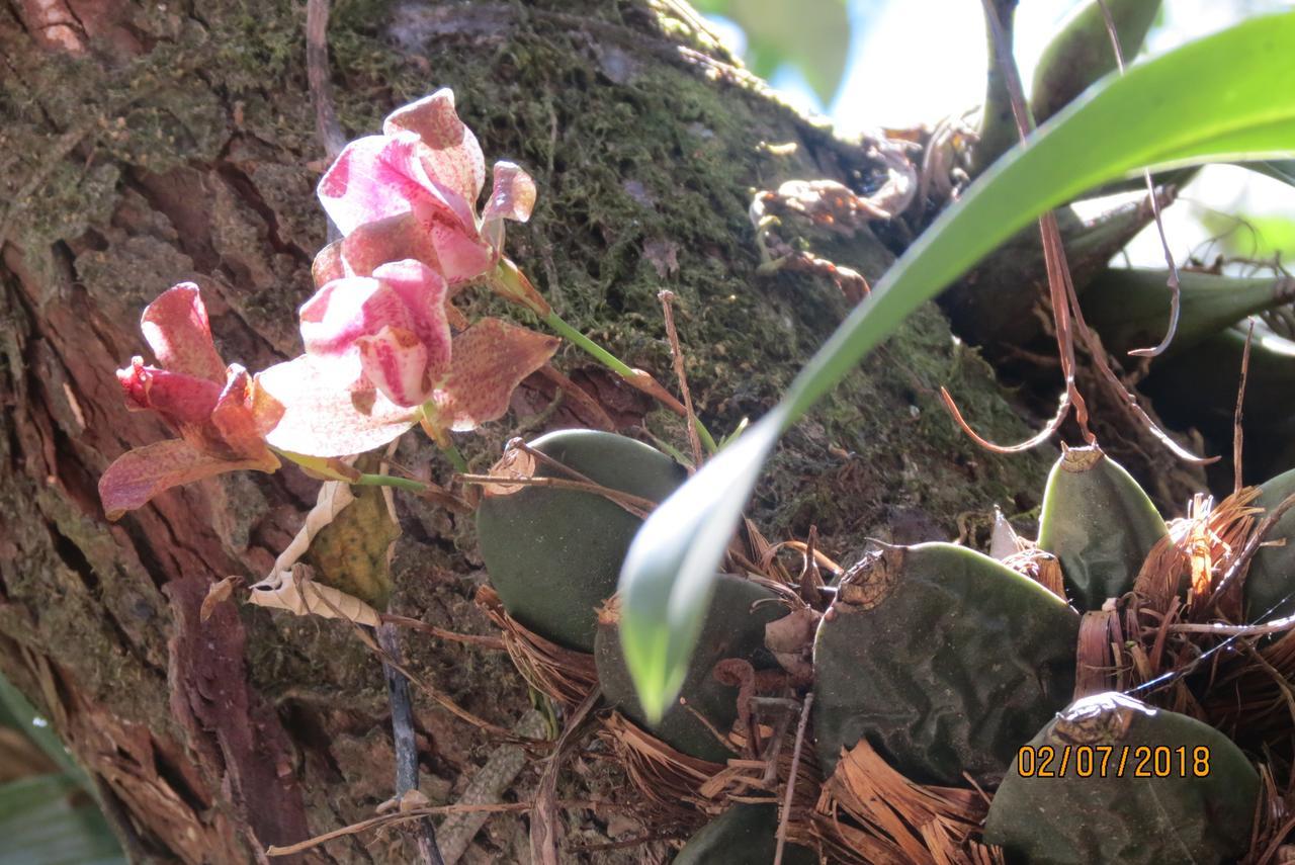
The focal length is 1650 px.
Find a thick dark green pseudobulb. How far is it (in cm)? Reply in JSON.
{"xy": [940, 663], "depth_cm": 23.0}
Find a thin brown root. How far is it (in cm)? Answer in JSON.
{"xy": [680, 373], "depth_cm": 26.3}
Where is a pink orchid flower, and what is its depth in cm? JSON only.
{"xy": [394, 365], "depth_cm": 23.2}
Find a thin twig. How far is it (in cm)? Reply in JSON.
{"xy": [419, 816], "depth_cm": 29.6}
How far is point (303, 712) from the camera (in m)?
0.336
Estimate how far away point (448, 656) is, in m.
0.322
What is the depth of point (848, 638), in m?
0.229
